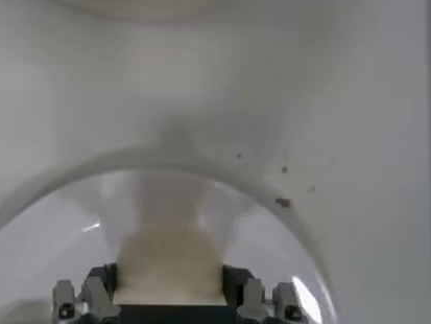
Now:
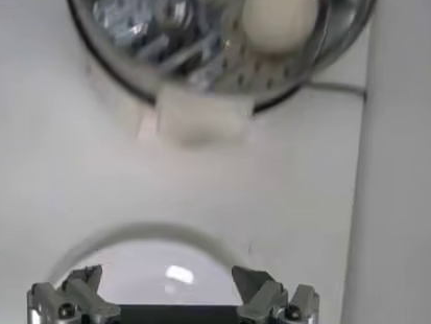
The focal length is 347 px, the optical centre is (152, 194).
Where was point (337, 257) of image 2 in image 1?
[415, 170]
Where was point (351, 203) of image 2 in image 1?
[424, 86]
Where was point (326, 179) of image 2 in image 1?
[383, 54]
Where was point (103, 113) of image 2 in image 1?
out of view
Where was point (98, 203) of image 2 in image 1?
[34, 134]
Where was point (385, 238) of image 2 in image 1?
out of view
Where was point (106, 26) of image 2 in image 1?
out of view
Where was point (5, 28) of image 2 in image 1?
out of view
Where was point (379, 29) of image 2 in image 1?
out of view
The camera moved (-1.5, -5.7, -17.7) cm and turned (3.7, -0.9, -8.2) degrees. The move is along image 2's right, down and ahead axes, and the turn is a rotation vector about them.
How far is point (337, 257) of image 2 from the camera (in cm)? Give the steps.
In image 1: (415, 170)
Lens distortion: small
Corrected for the turn = (415, 170) rotated by (-3.7, 0.9, 8.2) degrees = (423, 231)
Parallax in x = 423 − 337 = 86 px
Pixels from centre = 423 − 152 = 271 px
Depth = (focal length × move right − pixels from centre × move ahead) ÷ parallax = (347 × (-1.5) − 271 × (-17.7)) ÷ 86 = (-520.5 − (-4796.7)) ÷ 86 = 4276.2 ÷ 86 = 49.7 cm
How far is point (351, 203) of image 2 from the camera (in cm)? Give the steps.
In image 1: (424, 86)
Lens distortion: small
Corrected for the turn = (424, 86) rotated by (-3.7, 0.9, 8.2) degrees = (440, 149)
Parallax in x = 440 − 351 = 89 px
Pixels from centre = 440 − 152 = 288 px
Depth = (focal length × move right − pixels from centre × move ahead) ÷ parallax = (347 × (-1.5) − 288 × (-17.7)) ÷ 89 = (-520.5 − (-5097.6)) ÷ 89 = 4577.1 ÷ 89 = 51.4 cm
